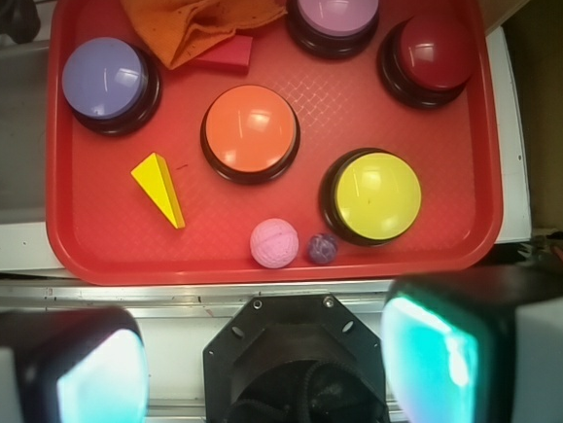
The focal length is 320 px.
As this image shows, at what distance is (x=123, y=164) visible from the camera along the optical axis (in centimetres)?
29.2

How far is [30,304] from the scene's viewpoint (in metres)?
0.282

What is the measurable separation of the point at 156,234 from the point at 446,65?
306 mm

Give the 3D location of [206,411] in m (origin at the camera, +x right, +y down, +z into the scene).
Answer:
(-0.065, 0.174, 0.269)

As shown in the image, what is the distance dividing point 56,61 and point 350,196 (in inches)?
11.62

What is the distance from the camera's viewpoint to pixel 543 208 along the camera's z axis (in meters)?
0.312

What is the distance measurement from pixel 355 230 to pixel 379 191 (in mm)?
39

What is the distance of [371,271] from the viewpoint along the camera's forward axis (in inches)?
11.44

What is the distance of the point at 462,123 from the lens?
317 mm

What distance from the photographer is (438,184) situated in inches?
12.30

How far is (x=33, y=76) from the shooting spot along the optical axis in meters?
0.293

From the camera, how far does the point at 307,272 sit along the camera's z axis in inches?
11.39

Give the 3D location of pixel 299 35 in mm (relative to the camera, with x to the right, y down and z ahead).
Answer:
(17, -163, 293)

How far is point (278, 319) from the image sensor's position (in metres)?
0.281

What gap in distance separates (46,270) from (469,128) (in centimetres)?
43.6

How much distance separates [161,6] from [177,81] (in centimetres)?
6.4

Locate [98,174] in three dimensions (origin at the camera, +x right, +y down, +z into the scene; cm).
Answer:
(-17.2, -3.5, 28.9)

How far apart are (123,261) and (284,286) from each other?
149mm
